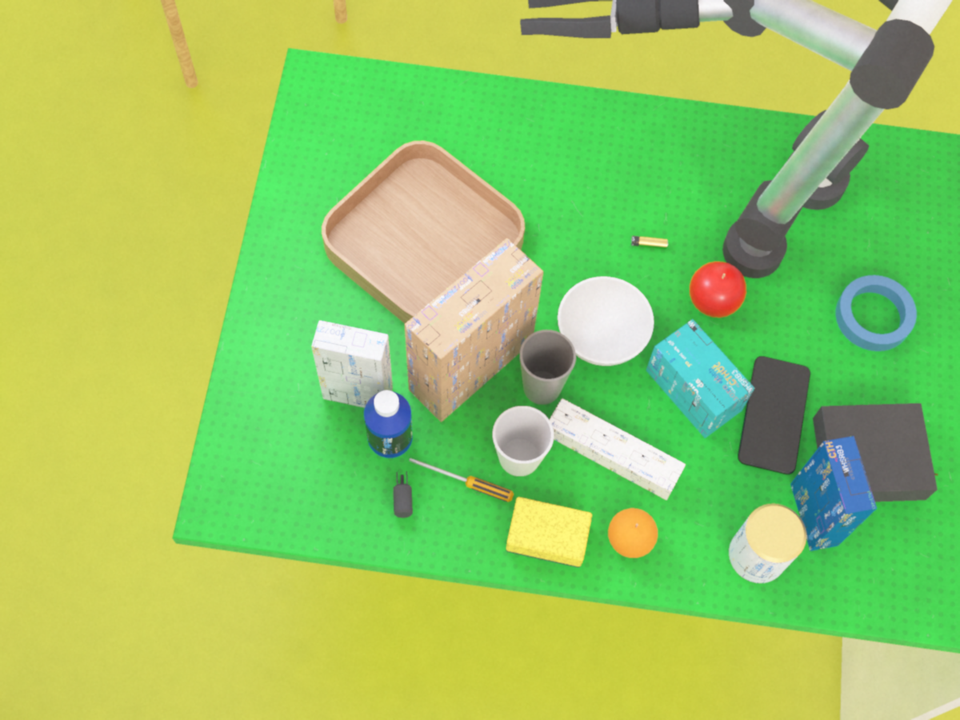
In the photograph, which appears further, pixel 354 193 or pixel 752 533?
pixel 354 193

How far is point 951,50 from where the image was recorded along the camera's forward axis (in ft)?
10.131

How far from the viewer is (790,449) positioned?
1.751 m

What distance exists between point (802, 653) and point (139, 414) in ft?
4.560

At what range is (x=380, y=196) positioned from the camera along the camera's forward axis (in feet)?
6.214

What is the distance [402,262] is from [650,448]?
438 millimetres

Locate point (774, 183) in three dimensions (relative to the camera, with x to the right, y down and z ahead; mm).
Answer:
(378, -227, 1695)

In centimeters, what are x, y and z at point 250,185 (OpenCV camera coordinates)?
(-50.3, -38.4, 289.4)

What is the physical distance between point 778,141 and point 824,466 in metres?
0.575

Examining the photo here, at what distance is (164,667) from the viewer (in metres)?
2.475

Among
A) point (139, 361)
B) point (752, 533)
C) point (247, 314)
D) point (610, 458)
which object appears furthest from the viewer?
point (139, 361)

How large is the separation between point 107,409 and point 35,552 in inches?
12.48

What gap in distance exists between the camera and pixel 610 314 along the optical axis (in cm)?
182.7

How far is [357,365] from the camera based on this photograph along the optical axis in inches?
64.37

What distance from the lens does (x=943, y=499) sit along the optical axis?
1738mm

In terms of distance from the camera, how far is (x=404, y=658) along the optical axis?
8.182 ft

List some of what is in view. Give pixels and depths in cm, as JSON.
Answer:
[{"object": "cup", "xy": [546, 363], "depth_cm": 177.2}]

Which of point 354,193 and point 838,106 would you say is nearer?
point 838,106
